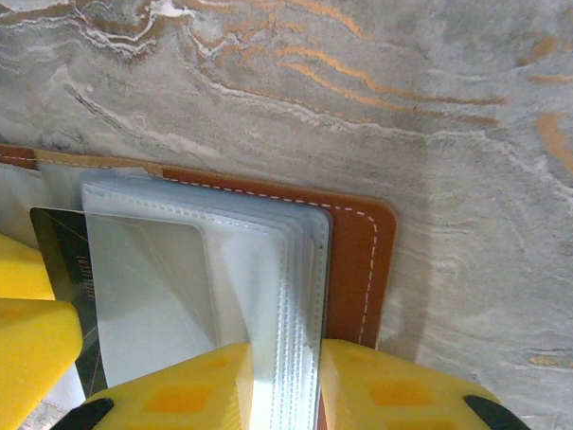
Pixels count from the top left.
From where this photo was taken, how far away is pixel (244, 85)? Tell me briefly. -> It's 8.0 cm away.
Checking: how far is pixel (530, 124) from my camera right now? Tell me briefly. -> That's 6.3 cm.
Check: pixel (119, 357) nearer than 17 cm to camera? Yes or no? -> yes
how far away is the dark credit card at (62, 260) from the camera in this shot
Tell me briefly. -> Roughly 10.5 cm.
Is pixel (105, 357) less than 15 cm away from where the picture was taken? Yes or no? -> yes
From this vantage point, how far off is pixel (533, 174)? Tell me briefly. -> It's roughly 6.6 cm from the lens.
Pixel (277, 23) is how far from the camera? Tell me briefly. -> I'd estimate 7.3 cm.
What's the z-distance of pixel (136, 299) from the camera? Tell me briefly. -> Roughly 9.8 cm from the viewpoint.
